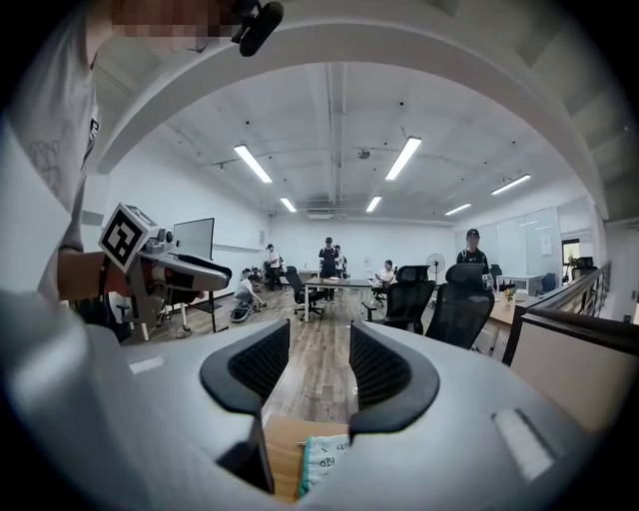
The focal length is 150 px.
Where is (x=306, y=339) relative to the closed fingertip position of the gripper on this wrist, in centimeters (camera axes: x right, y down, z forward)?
(-17.2, 127.4, 196.6)

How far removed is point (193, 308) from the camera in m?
2.73

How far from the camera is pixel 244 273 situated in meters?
4.98

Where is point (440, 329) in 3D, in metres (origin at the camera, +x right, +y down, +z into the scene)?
(0.922, 0.591, 0.877)

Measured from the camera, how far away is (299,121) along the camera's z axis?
2.16 metres

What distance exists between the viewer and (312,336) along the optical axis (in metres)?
2.17

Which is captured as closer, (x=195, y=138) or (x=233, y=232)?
(x=195, y=138)

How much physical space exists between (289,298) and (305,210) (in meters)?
3.40

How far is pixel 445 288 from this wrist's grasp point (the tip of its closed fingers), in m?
1.35

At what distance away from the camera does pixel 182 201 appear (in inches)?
95.48

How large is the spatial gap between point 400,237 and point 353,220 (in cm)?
200.6

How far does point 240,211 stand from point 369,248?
4.81 metres

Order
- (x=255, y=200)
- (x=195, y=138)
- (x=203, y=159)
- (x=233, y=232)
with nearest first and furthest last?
1. (x=195, y=138)
2. (x=203, y=159)
3. (x=233, y=232)
4. (x=255, y=200)

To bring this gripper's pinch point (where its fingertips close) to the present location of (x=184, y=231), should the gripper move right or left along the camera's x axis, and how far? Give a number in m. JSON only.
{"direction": "left", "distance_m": 2.293}

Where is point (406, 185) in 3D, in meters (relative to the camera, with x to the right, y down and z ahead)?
(2.881, -2.146, 4.277)

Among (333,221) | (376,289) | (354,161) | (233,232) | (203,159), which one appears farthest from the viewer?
(333,221)

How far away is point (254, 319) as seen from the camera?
8.802 ft

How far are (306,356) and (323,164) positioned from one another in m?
3.87

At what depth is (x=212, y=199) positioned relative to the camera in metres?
3.27

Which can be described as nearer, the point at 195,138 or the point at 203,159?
the point at 195,138

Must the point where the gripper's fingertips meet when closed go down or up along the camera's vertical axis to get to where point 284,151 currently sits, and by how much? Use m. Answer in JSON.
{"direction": "up", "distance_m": 2.075}

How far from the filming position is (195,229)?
2015mm

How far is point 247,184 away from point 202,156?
1.73m

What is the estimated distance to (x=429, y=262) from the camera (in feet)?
17.45

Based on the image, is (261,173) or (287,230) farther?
(287,230)

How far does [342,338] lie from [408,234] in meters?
5.15

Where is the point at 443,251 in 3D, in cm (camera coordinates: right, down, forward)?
(525.7, -0.8, 526.9)
